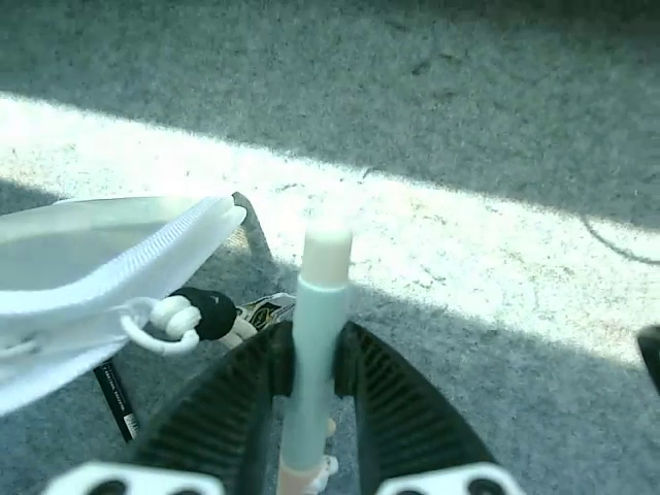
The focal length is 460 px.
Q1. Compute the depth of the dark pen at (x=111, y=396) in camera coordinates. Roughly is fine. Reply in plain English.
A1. I'd estimate 289mm.

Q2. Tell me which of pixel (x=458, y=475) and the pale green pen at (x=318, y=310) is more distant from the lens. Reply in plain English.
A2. It would be the pale green pen at (x=318, y=310).

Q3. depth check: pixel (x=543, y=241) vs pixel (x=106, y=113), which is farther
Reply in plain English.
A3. Pixel (x=106, y=113), I'd say.

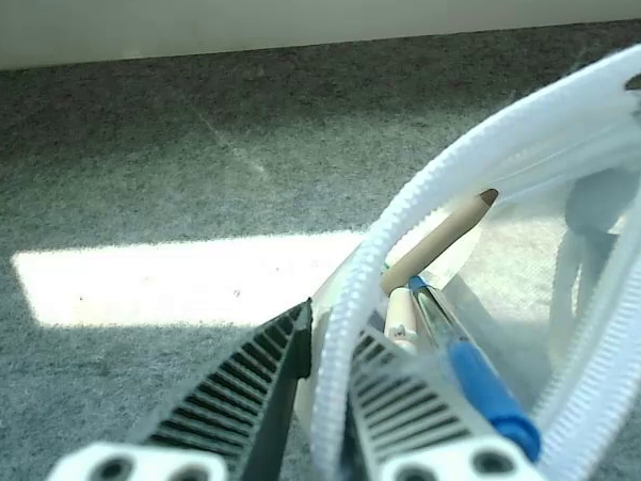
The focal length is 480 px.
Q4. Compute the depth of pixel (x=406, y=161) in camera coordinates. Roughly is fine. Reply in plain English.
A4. I'd estimate 326mm.

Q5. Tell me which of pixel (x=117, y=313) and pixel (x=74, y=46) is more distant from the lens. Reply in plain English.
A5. It would be pixel (x=74, y=46).

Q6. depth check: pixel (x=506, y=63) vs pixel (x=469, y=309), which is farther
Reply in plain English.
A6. Pixel (x=506, y=63), I'd say.

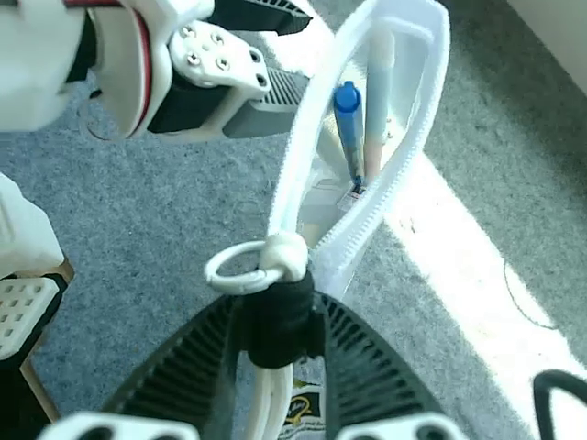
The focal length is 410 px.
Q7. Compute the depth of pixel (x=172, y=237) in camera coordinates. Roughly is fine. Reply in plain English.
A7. I'd estimate 314mm.

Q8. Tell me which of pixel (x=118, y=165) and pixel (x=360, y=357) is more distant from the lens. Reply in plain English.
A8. It would be pixel (x=118, y=165).

